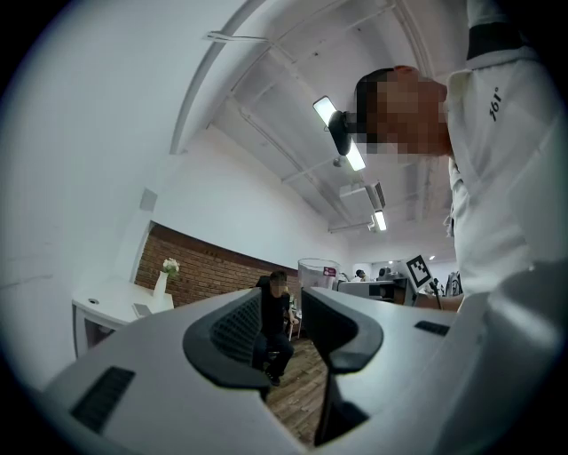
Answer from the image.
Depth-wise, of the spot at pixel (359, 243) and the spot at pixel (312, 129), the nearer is the spot at pixel (312, 129).
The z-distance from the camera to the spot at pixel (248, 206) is 198 cm.
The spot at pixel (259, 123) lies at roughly 176 cm from the camera.
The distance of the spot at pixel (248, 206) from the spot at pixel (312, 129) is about 156 cm.
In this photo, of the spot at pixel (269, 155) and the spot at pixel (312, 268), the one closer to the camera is the spot at pixel (312, 268).
